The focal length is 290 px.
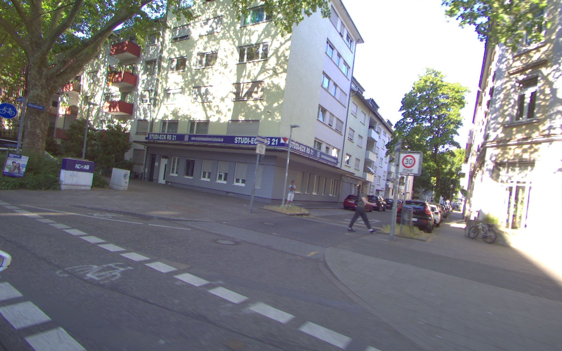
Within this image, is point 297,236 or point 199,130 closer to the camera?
point 297,236

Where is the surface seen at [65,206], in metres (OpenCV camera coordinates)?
(-7.24, 0.73, 9.63)

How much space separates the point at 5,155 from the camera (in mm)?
12886

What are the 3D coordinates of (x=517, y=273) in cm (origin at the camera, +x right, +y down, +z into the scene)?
(604, 222, 741)

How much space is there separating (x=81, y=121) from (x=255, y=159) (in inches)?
1045

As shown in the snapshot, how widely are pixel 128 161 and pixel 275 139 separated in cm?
1586

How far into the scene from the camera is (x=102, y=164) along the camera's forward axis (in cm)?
2586

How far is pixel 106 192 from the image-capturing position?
13.7 m

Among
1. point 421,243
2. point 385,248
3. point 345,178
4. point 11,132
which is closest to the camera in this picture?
point 385,248

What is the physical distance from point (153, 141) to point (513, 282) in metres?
24.7

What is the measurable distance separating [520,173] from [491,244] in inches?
150

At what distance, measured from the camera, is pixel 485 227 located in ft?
44.8

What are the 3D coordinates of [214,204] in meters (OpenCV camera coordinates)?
(-3.47, 1.06, 14.75)

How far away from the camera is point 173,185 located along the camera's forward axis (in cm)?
2470

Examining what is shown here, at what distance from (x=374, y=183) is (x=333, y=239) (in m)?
36.0

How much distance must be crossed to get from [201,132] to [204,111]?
5.56 feet

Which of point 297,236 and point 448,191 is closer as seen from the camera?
point 297,236

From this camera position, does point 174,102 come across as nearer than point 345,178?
Yes

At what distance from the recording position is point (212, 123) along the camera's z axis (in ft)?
75.5

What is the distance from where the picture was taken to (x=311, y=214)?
16.8 meters

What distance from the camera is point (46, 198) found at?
413 inches

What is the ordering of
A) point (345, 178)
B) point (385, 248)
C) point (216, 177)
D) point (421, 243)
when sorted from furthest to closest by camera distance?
point (345, 178) > point (216, 177) > point (421, 243) > point (385, 248)

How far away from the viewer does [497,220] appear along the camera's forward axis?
549 inches
